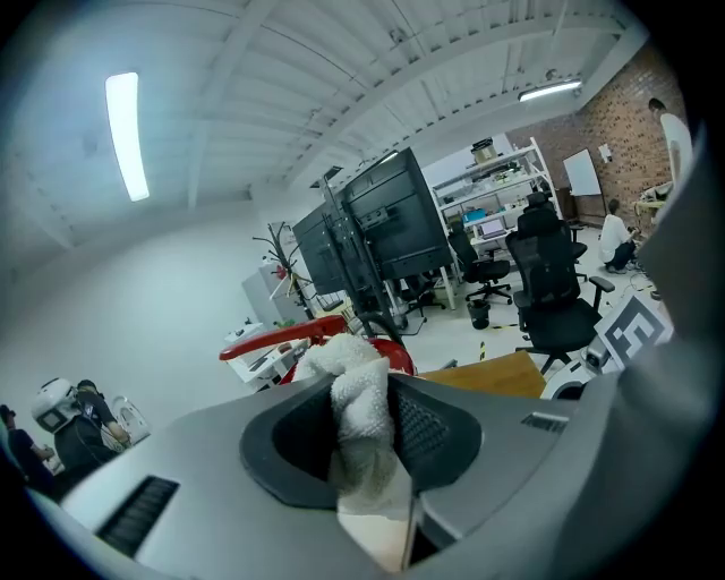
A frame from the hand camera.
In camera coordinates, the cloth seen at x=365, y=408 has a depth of 7 cm.
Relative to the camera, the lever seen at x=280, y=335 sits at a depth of 12 cm.
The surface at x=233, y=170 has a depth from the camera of 174 cm.
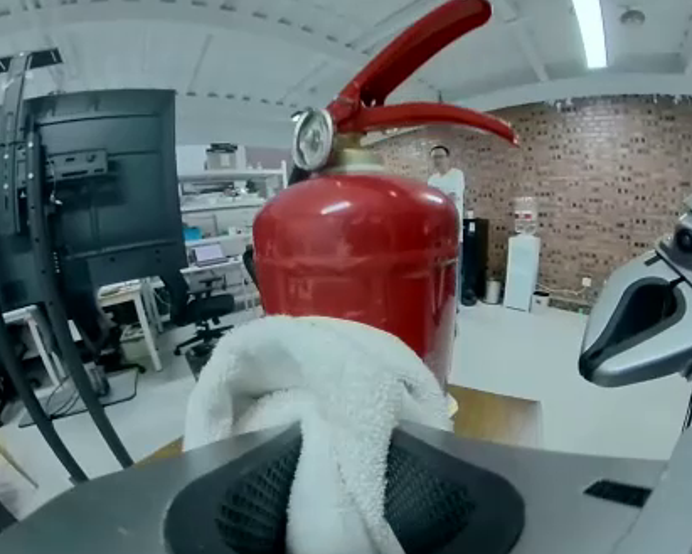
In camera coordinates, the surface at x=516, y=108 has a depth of 253 cm.
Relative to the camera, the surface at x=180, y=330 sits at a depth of 264 cm.
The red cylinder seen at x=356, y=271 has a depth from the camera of 11 cm.
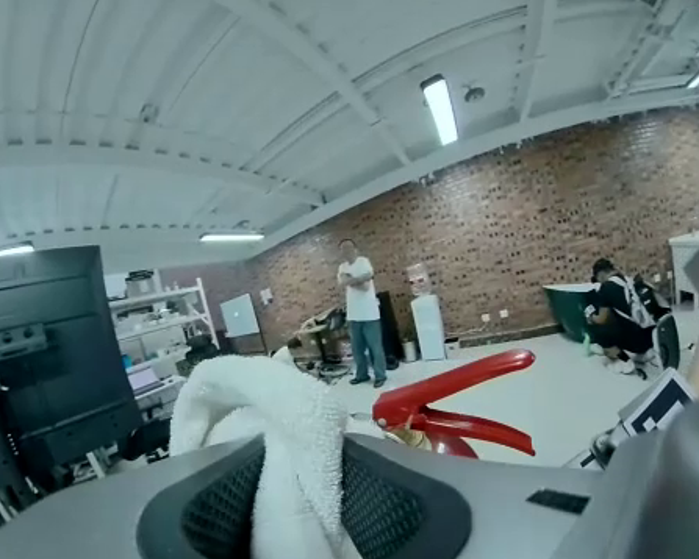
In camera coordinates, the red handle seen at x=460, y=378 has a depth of 14 cm.
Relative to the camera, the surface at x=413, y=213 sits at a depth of 349 cm.
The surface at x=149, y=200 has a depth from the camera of 216 cm.
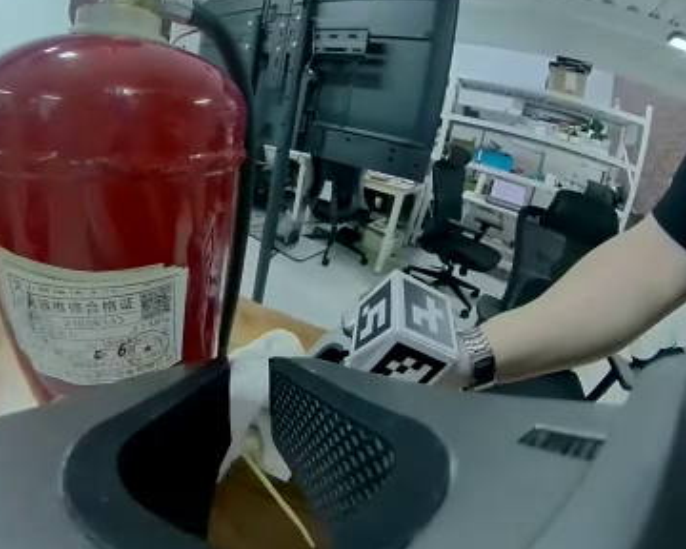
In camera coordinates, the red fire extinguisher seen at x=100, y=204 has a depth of 6 cm.
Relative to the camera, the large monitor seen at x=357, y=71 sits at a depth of 82 cm.
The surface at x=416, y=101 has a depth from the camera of 81 cm.
